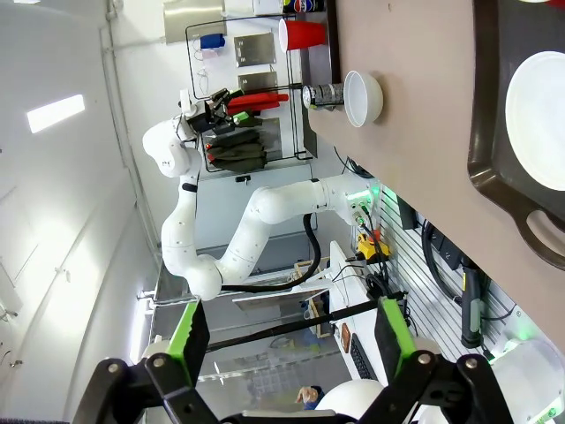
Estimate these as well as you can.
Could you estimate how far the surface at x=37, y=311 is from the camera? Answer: The surface at x=37, y=311 sits about 63.1 in away.
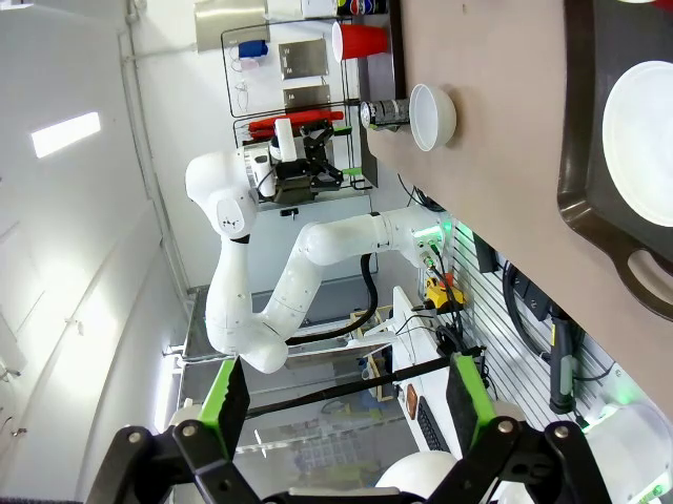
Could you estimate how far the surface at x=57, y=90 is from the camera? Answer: The surface at x=57, y=90 sits about 82.4 in away.
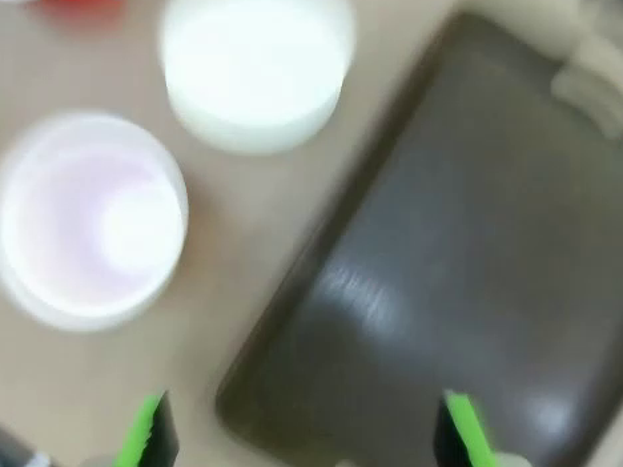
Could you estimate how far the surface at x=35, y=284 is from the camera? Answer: The surface at x=35, y=284 sits about 8.3 in away.
